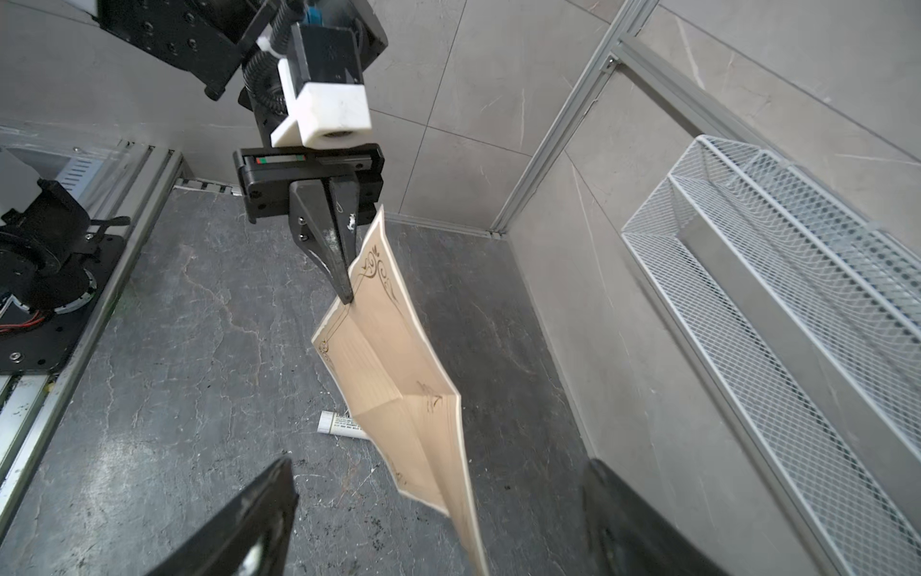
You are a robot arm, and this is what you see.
In the gripper's forward direction, the gap from the tips to the letter seen at column 394, row 359 measures 9.5 cm.
To reach the letter seen at column 394, row 359, the hand has to go left.
